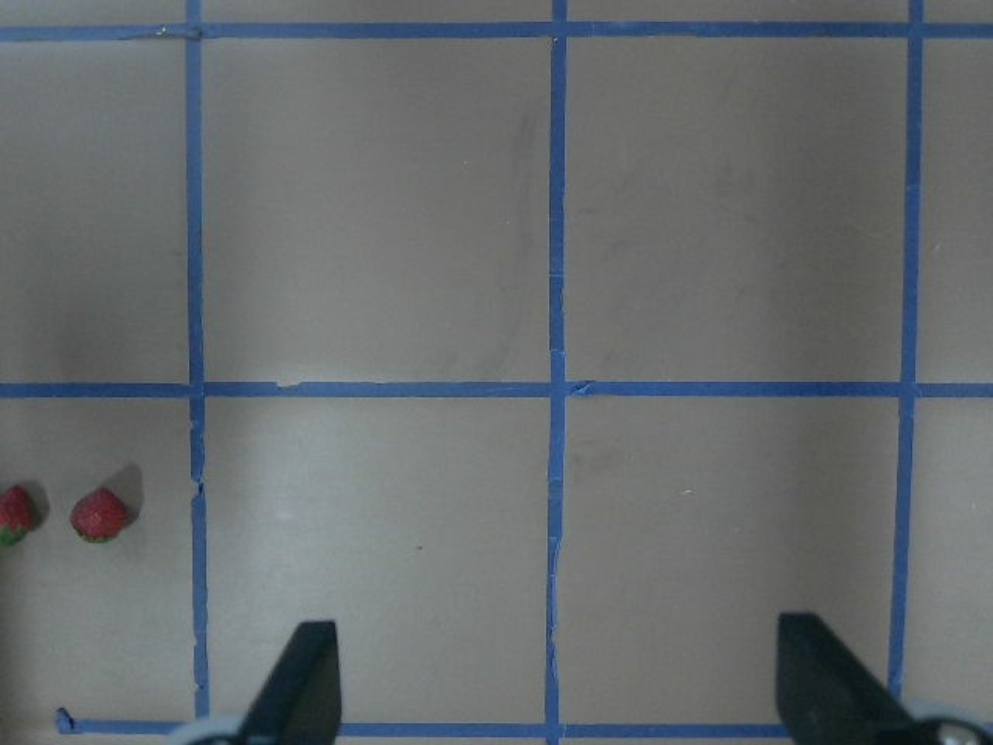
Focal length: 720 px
**Question:** Forward distance along the tool axis, fingertips to the strawberry at x=98, y=519? Use cm.
**Answer:** 29.7 cm

**Question:** Looking at the image, how far left or right of the fingertips is the strawberry at x=98, y=519? Use cm.
**Answer:** Left by 27.4 cm

